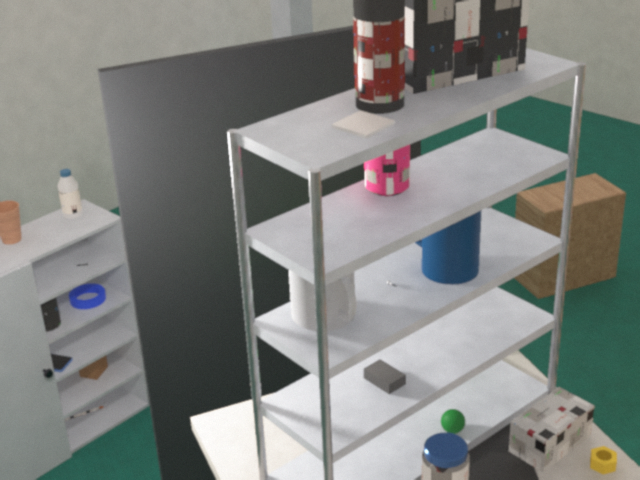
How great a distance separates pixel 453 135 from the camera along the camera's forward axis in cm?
494.8

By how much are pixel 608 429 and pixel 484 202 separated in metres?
1.844

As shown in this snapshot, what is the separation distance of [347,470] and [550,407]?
1.112ft

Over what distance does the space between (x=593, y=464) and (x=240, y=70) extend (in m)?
0.905

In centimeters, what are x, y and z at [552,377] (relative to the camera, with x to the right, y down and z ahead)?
(39.2, 23.2, 169.7)

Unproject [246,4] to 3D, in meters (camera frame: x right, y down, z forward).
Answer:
(-0.336, -1.077, 4.607)

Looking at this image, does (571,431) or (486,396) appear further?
(486,396)

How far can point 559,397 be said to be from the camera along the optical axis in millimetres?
1622

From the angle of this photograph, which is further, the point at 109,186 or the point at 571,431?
the point at 109,186

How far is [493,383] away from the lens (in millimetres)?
1734

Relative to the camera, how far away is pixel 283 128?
1.271 metres

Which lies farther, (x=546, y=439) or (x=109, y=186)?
(x=109, y=186)

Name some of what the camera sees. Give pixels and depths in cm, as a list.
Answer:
- jar (445, 458): 138.8 cm
- box (551, 429): 155.6 cm

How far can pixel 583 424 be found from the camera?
159.9 centimetres

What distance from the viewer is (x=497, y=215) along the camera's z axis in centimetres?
165.5

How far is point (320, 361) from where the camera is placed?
4.227 feet

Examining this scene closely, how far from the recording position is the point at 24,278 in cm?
267.0

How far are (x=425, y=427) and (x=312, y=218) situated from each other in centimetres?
59.0
